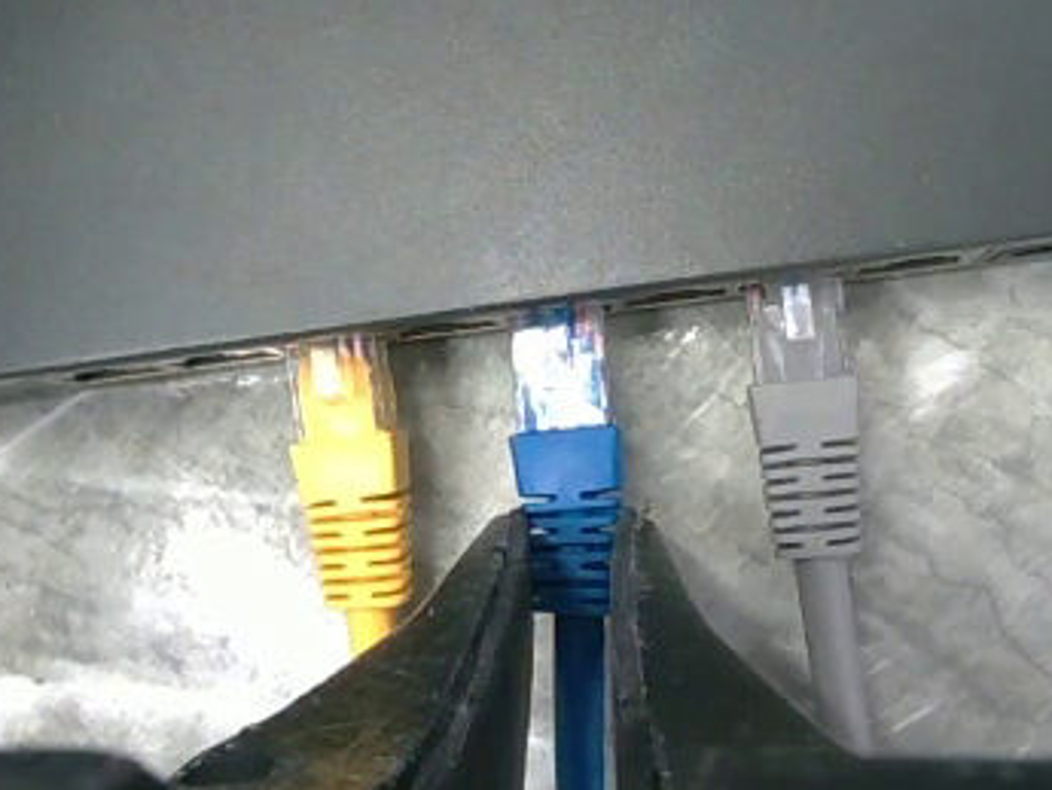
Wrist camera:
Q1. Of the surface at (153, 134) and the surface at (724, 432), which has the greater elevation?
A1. The surface at (153, 134)

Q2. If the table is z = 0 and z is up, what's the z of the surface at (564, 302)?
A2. Roughly 2.5 cm

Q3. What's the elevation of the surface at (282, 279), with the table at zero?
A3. Roughly 2.7 cm

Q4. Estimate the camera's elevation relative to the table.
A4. Roughly 16.3 cm

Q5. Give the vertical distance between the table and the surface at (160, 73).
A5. Roughly 2.8 cm

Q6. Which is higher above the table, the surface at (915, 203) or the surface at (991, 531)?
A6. The surface at (915, 203)

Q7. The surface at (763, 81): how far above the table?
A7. Roughly 2.7 cm

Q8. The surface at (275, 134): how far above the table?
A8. Roughly 2.8 cm

